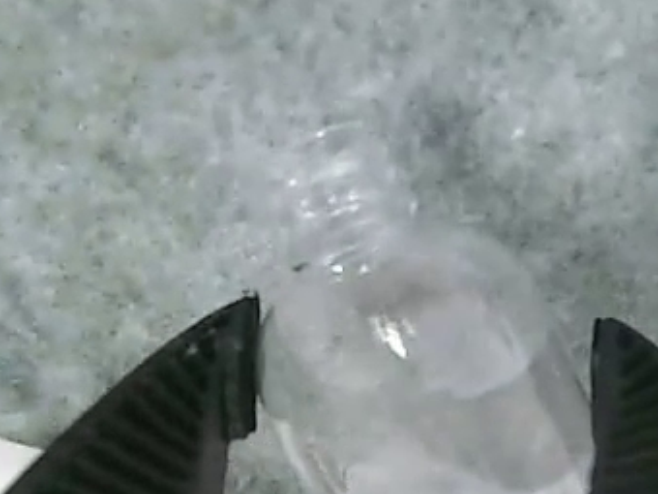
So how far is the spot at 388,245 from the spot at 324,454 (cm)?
3.7cm.

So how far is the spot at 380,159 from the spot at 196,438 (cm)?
5.0cm.

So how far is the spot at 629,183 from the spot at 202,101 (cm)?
6.7cm.

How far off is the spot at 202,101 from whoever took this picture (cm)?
12.9cm.

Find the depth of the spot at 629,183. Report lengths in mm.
133mm.

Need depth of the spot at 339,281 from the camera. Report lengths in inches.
5.3in.

